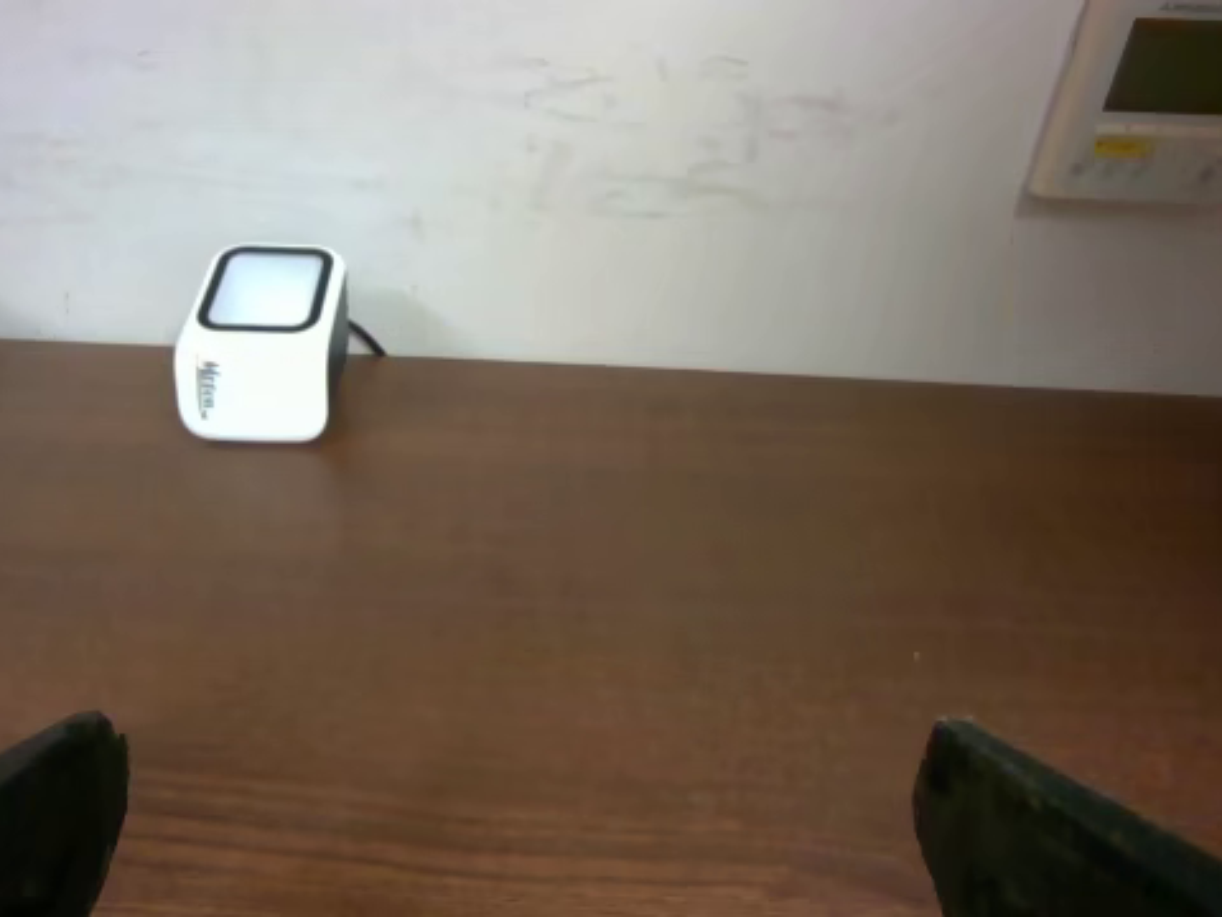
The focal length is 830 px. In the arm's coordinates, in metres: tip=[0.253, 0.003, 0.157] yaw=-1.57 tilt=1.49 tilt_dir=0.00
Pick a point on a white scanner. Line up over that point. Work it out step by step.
White scanner: pixel (260, 347)
Going straight down, the gripper lands: below the picture
Gap right in the picture ≈ -0.150 m
Gap up in the picture ≈ 0.383 m
Picture right, in the arm's axes = (cos(yaw), sin(yaw)) = (cos(-1.57), sin(-1.57)) = (0.001, -1.000)
Picture up, in the arm's axes = (-sin(yaw), cos(yaw)) = (1.000, 0.001)
Move = gap right × picture right + gap up × picture up = -0.150 × (0.001, -1.000) + 0.383 × (1.000, 0.001) = (0.383, 0.150) m
Goal = tip + move = (0.253, 0.003) + (0.383, 0.150) = (0.636, 0.153) m
Length of the move = √(0.383² + 0.150²) = 0.411 m
Already lined up (within 0.02 m)? 0.411 ≥ 0.02, so no
